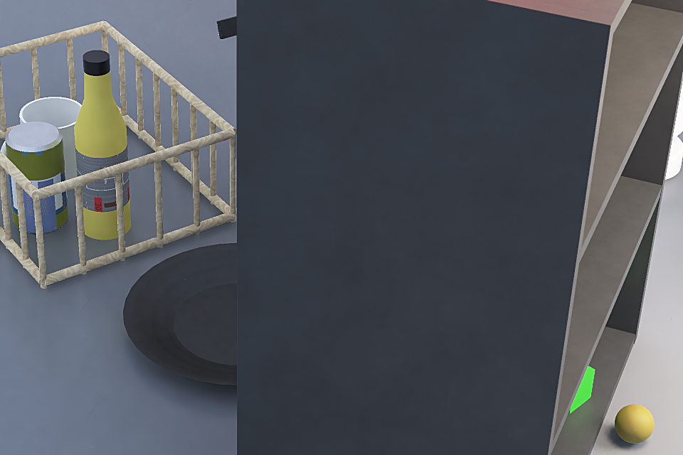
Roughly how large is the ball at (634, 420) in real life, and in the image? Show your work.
Real size ≈ 3.9 cm
Edge pixels: (634, 404), (634, 443)
Size in the image = 443 − 404 = 39 px
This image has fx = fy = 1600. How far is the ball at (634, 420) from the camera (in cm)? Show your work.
Depth = focal length × real size / size in the image = 1600 × 3.9 / 39 = 160.0 cm
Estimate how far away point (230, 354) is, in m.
1.728
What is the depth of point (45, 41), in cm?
204.1
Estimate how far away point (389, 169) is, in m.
1.220
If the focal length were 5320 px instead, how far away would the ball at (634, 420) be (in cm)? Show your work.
Depth = focal length × real size / size in the image = 5320 × 3.9 / 39 = 532.0 cm
